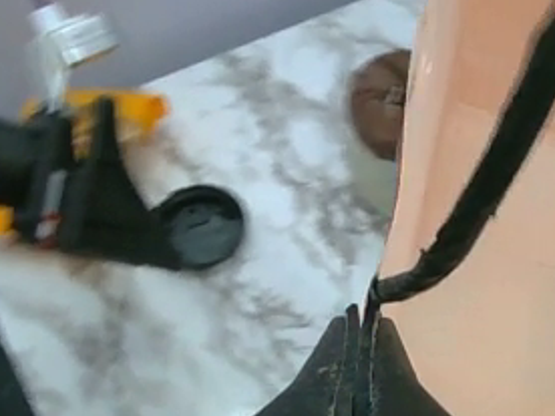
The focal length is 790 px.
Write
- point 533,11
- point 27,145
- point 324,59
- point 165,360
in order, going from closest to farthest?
point 533,11 → point 27,145 → point 165,360 → point 324,59

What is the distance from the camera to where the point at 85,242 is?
1.678 feet

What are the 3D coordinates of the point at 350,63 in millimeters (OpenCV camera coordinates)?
(89, -172, 942)

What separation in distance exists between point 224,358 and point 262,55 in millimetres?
422

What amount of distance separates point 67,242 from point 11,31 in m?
0.448

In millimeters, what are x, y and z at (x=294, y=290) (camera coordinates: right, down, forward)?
(17, 76, 728)

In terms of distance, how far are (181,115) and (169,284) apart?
0.235m

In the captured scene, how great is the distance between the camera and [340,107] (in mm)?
893

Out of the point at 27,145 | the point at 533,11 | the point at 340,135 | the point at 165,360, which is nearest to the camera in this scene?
the point at 533,11

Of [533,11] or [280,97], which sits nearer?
[533,11]

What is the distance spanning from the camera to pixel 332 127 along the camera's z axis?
87.0 centimetres

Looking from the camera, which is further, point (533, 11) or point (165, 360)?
point (165, 360)

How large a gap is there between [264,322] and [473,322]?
15.44 inches

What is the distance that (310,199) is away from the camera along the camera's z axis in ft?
2.626

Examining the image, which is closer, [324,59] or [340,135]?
[340,135]

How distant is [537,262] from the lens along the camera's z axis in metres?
0.336

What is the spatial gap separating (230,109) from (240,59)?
90 mm

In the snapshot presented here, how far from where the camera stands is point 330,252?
0.753m

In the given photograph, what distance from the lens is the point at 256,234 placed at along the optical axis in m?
0.778

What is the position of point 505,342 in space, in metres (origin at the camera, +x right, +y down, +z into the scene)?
(0.098, 0.058, 0.327)

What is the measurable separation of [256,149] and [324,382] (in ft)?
2.488

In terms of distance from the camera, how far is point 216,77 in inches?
37.36

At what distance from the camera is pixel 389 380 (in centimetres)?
10.5
